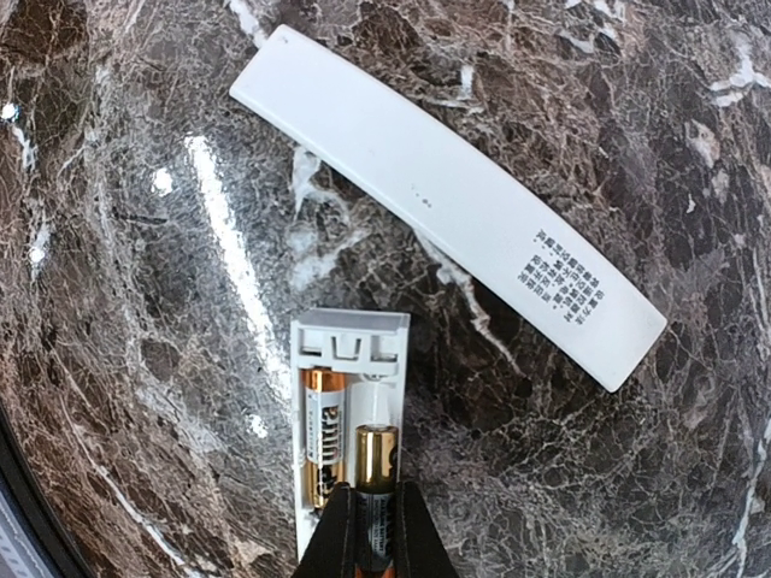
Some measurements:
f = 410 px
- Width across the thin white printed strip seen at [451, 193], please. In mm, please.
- 28 millimeters.
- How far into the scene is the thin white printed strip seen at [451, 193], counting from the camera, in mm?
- 108 millimeters.
